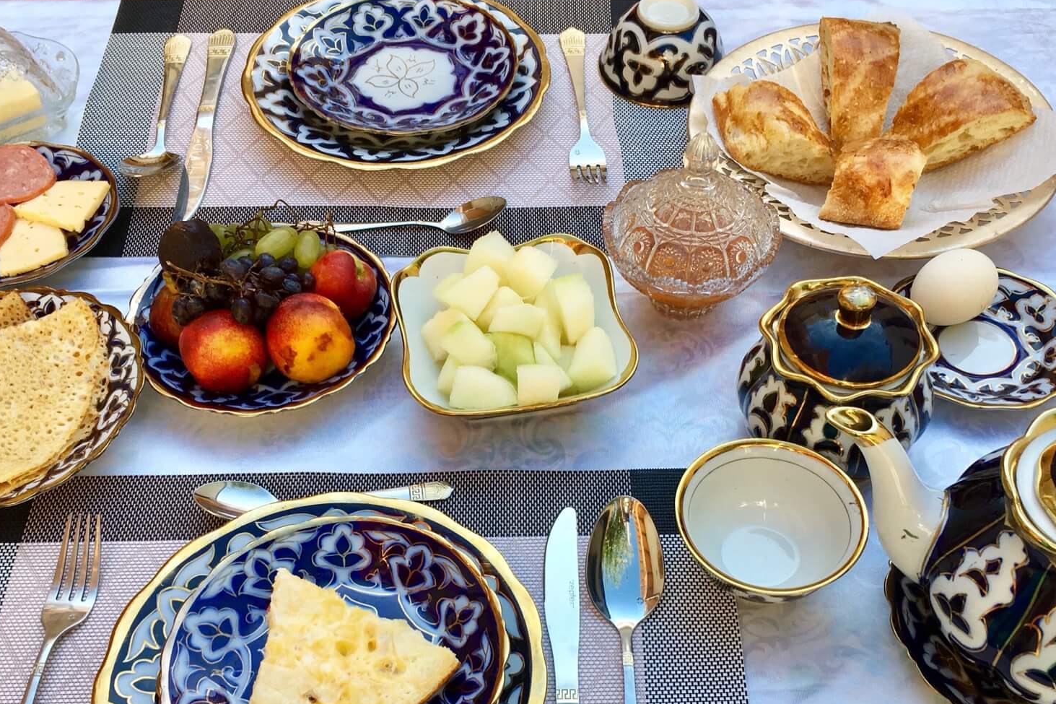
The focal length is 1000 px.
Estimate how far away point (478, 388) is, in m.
0.84
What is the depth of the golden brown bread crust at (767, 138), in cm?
105.7
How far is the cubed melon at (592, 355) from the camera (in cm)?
86.0
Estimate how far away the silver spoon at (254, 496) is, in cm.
83.0
